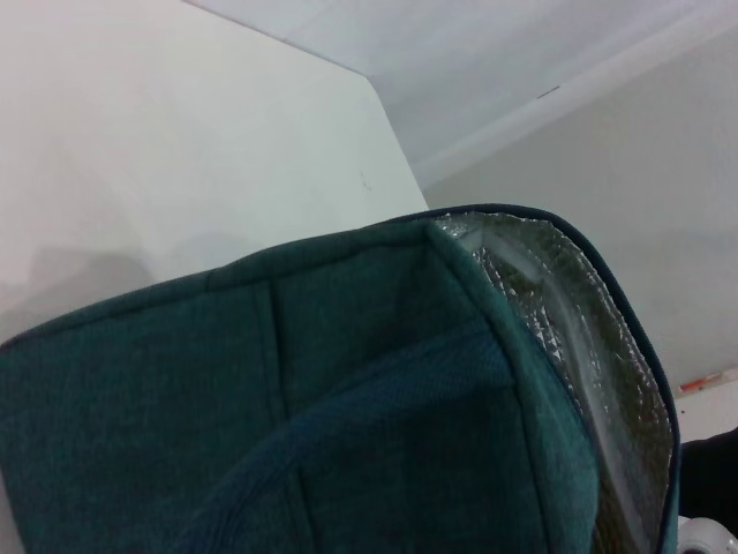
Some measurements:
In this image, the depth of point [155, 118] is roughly four hundred thirty-two millimetres.
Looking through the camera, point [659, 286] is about one thousand four hundred twenty millimetres away.
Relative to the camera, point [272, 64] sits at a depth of six hundred eight millimetres.
